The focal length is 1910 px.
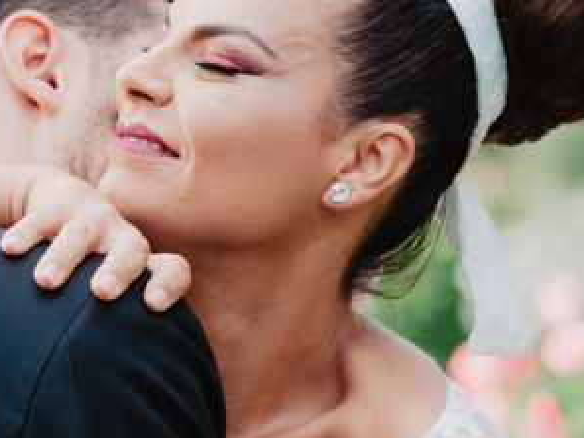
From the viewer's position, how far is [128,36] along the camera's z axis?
268 cm

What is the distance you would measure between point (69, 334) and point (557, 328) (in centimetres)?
476

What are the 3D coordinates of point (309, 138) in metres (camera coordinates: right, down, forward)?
(0.02, -0.11, 2.50)

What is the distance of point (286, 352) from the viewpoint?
2670mm

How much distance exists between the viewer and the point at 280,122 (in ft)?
8.11

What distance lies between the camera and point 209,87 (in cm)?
244

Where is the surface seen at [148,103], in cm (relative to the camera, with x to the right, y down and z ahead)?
(-19, -15, 248)

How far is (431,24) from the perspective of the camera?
8.58 feet

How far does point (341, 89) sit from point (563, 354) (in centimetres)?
379

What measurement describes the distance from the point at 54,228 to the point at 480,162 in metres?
9.54

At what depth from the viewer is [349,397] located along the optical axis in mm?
2668

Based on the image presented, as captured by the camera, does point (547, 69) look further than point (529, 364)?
No

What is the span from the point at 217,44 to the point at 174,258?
0.53 metres

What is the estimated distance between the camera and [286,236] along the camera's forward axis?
255 cm

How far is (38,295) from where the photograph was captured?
1.90 m

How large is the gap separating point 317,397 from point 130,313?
83cm

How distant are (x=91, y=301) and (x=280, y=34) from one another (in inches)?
27.7

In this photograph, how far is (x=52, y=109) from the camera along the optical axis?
2.50 m

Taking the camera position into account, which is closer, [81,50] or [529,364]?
[81,50]

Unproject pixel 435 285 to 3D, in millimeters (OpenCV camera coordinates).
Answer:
(687, 321, 9237)
